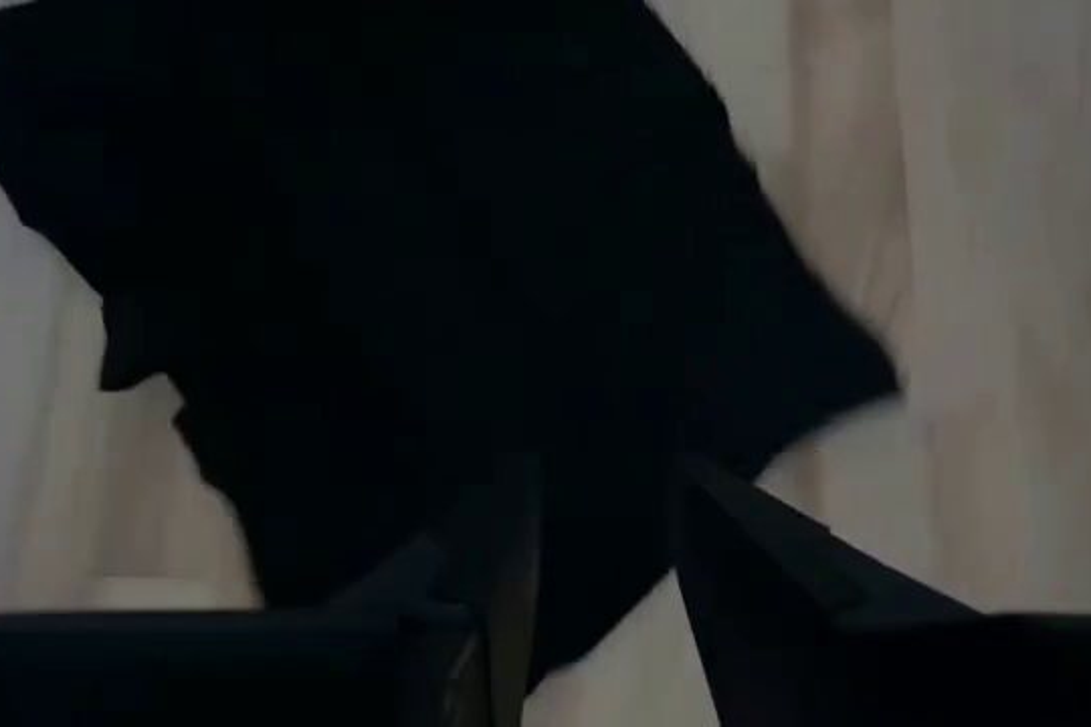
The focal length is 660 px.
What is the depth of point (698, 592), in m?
0.091
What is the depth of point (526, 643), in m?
0.088
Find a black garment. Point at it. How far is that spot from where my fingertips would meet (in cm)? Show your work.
Where the fingertips would meet: at (621, 484), depth ≈ 11.0 cm
Black garment: at (405, 213), depth ≈ 26.0 cm
Ahead = object depth − fingertip depth = 26.0 − 11.0 = 15.0 cm
Right of the fingertips ≈ -7.2 cm
Down from the fingertips ≈ -8.2 cm
Total distance = √(ahead² + right² + down²) = √(15.0² + (-7.2)² + (-8.2)²) = 18.5 cm
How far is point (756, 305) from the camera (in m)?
0.266
